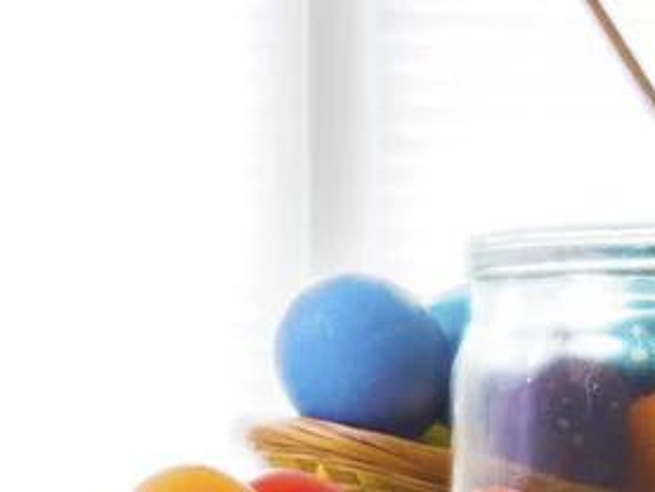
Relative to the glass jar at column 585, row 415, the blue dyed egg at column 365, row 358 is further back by 10.2 cm.
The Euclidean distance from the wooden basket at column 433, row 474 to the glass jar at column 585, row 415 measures 8.0 cm.
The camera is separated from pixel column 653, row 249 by 58.2 cm.
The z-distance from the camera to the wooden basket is 64.7 cm.
